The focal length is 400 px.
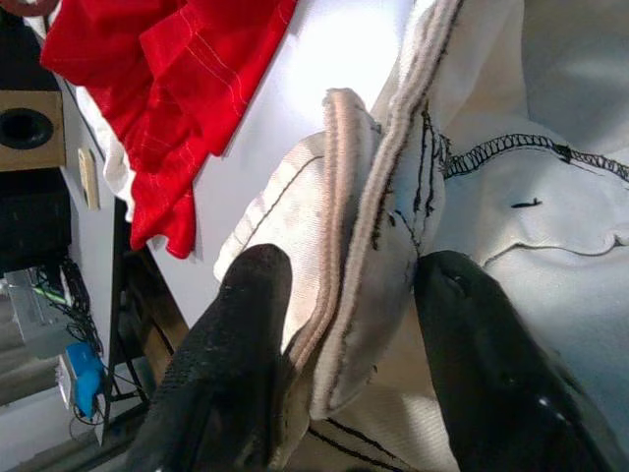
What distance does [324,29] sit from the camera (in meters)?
0.268

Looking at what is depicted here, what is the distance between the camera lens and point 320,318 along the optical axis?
74 millimetres

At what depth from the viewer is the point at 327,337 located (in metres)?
0.074

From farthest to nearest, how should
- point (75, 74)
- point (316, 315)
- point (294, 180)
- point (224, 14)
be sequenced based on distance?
point (75, 74) > point (224, 14) > point (294, 180) > point (316, 315)

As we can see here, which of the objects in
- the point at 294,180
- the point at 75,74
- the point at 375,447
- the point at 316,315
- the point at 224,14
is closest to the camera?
the point at 316,315

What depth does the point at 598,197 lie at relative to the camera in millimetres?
131

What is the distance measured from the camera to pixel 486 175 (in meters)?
0.141

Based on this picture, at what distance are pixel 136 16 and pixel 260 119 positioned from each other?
0.152 metres

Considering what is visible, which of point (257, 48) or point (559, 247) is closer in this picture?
point (559, 247)

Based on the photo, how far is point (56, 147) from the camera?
93.8 centimetres

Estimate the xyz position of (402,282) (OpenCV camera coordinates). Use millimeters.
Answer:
(18, 10, 87)

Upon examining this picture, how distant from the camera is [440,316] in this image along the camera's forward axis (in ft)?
0.254

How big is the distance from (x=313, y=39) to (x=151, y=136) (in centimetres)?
25.8

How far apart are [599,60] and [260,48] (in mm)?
240

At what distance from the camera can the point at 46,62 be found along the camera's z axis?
0.386 metres

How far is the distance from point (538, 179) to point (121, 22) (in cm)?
38.6

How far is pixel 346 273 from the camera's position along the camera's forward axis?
7.3 cm

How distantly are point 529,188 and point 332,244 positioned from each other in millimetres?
91

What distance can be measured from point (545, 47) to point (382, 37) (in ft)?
0.318

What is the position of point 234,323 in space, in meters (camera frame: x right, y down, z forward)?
(-0.014, 0.014, 0.065)

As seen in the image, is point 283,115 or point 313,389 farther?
point 283,115

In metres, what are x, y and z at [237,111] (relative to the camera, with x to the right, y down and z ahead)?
(-0.073, -0.114, 0.362)

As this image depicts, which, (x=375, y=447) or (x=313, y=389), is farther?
(x=375, y=447)
